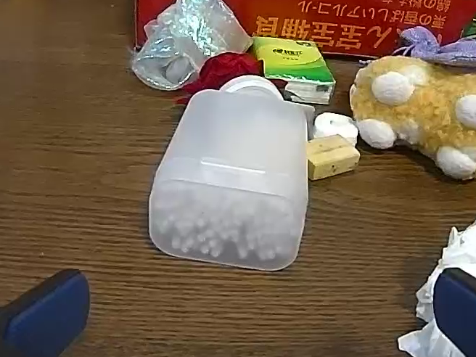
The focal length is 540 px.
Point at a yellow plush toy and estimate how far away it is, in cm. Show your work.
Pixel: (439, 110)
Endpoints: (422, 154), (450, 70)
Size in the image = sqrt((450 - 422)^2 + (154 - 70)^2) = 89 px
Real size ≈ 5.2 cm
Distance from the camera = focal length * real size / size in the image = 540 * 5.2 / 89 = 31.6 cm
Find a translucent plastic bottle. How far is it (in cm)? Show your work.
Pixel: (233, 177)
Endpoints: (161, 159), (307, 181)
Size in the image = sqrt((307 - 161)^2 + (181 - 159)^2) = 148 px
Real size ≈ 6.3 cm
Distance from the camera = focal length * real size / size in the image = 540 * 6.3 / 148 = 23.0 cm
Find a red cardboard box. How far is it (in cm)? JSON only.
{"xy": [323, 12], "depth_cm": 39.9}
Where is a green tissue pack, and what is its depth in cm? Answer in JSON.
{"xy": [290, 63], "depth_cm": 36.8}
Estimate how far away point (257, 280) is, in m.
0.234
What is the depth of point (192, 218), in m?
0.224
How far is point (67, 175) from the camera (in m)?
0.275
